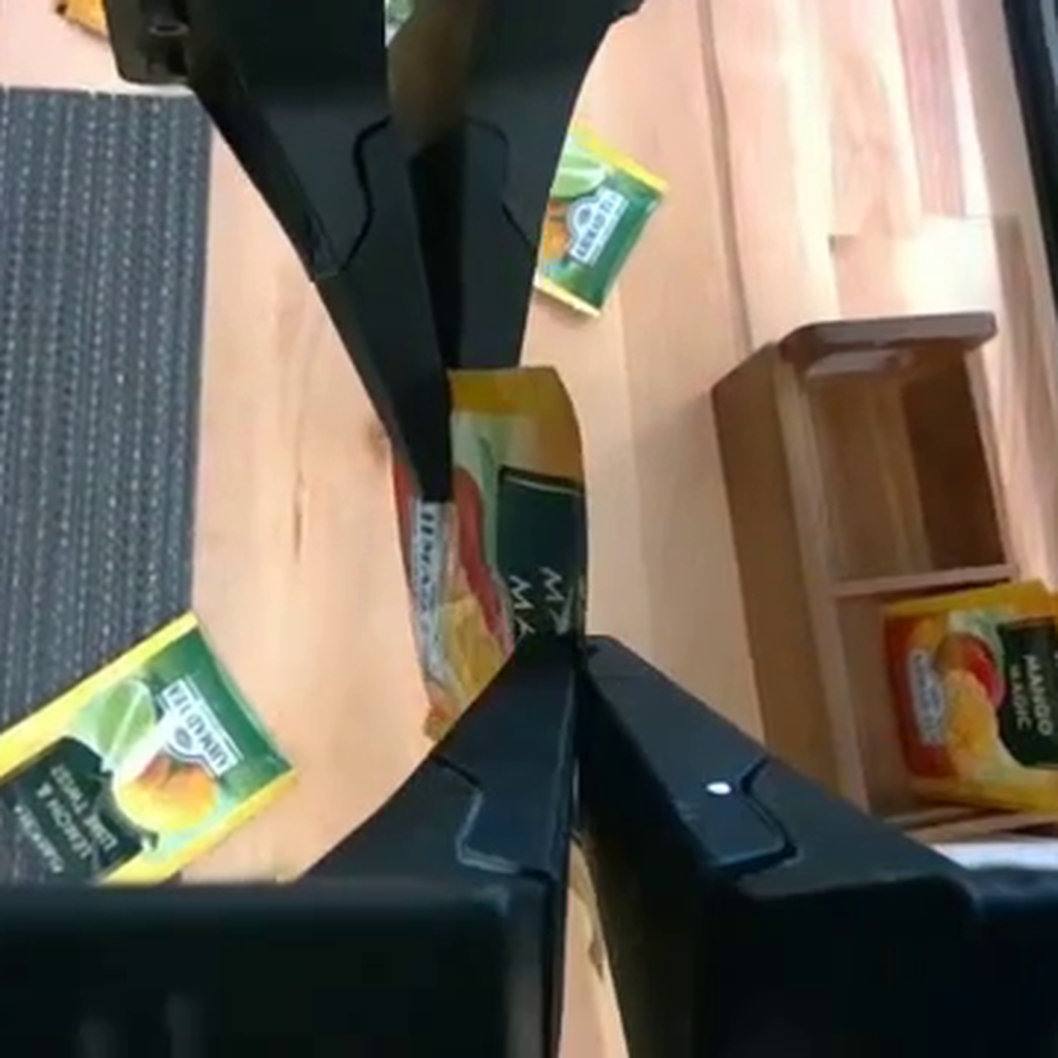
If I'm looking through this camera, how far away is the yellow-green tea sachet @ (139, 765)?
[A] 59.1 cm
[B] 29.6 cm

B

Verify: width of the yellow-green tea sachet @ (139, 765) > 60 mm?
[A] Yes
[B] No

A

